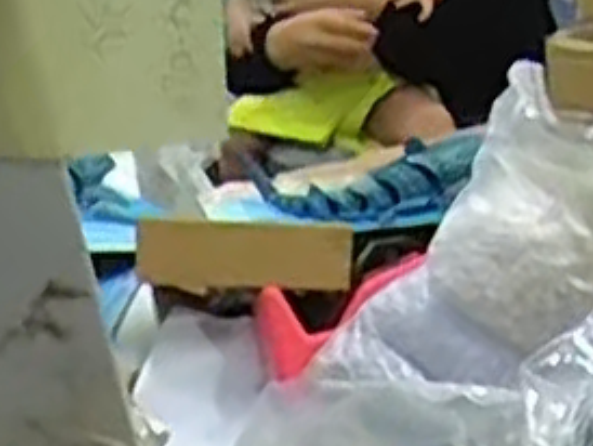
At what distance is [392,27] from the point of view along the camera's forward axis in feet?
5.249

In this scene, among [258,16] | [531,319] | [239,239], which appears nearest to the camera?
[531,319]

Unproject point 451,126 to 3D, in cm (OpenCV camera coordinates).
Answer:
(19.4, -12.1, 164.3)

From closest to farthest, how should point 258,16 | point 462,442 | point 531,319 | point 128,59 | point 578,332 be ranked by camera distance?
point 128,59
point 578,332
point 462,442
point 531,319
point 258,16

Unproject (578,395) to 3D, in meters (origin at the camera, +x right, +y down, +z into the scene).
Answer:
(0.142, 0.087, 0.657)

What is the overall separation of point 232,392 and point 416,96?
69.0cm

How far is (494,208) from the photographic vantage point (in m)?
0.922

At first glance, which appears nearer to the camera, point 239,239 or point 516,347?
point 516,347

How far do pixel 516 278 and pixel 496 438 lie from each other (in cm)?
16.8

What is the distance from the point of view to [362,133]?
1.686 metres

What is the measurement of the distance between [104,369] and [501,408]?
0.443 meters

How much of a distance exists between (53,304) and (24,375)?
2.0 centimetres

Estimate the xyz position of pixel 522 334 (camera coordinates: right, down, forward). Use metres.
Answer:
(0.155, 0.077, 0.897)

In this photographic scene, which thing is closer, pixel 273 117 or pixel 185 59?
pixel 185 59

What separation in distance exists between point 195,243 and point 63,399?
0.700 meters

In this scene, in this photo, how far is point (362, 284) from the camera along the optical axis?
105.5cm

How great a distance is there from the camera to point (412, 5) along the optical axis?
1580 millimetres

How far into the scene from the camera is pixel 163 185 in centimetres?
230.4

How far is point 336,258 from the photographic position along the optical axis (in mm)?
1025

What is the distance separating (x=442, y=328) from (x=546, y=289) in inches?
3.29

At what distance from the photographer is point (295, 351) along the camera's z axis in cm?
103.1

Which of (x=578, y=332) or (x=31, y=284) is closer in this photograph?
(x=31, y=284)

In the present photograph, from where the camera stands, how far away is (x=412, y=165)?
1226mm
